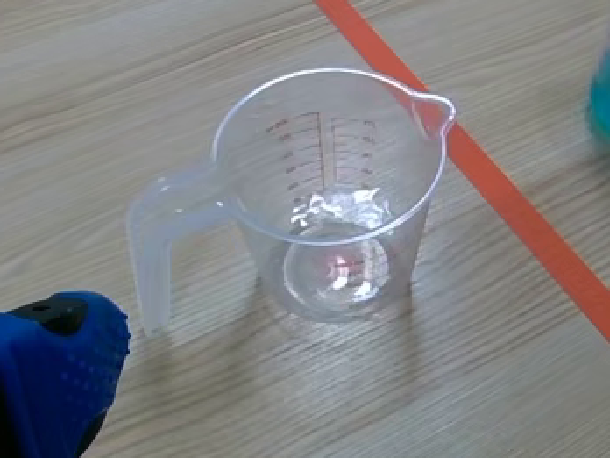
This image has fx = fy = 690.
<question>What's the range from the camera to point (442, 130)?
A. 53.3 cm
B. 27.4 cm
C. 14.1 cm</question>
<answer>B</answer>
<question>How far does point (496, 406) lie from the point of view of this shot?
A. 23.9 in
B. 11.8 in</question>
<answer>B</answer>
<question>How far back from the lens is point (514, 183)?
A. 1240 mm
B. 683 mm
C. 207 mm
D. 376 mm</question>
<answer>D</answer>
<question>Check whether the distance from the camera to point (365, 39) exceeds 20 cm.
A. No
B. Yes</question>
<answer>B</answer>
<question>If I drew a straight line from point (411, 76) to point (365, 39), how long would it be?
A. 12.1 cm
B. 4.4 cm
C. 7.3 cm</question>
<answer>B</answer>
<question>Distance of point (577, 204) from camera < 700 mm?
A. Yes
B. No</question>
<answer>A</answer>
